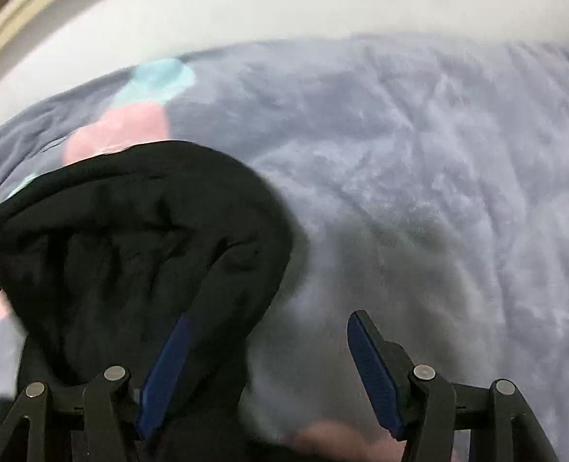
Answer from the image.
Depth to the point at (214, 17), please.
It's roughly 12.7 in from the lens.

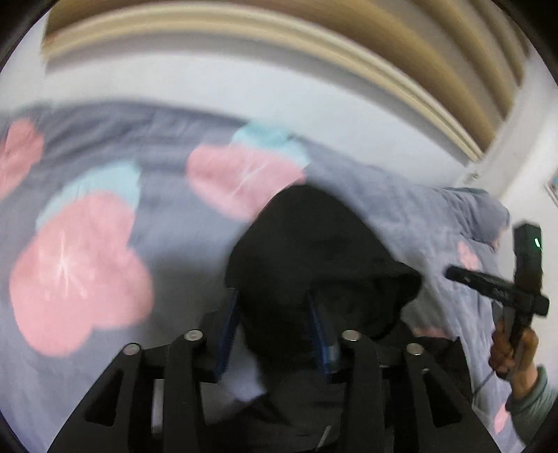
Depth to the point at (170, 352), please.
It's roughly 2.5 in from the lens.

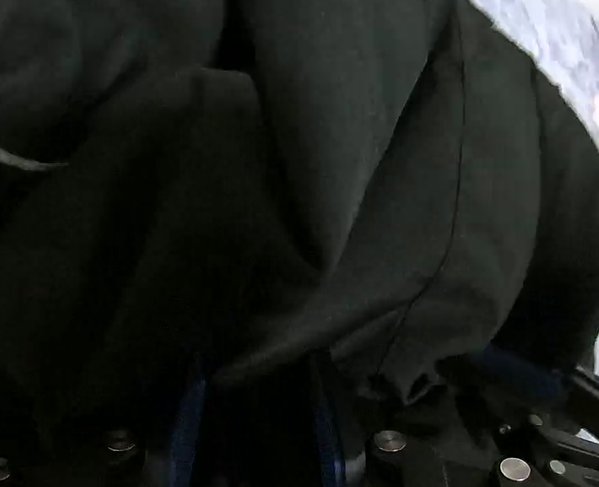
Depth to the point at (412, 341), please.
It's roughly 5.0 in from the lens.

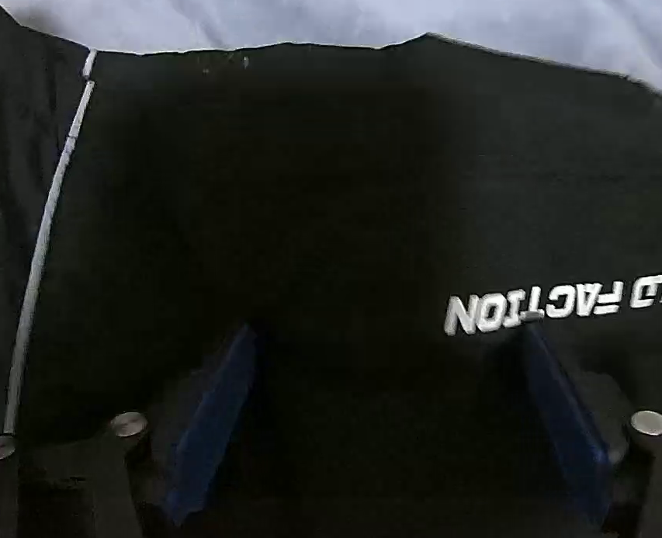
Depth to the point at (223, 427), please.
It's roughly 3.7 in from the lens.

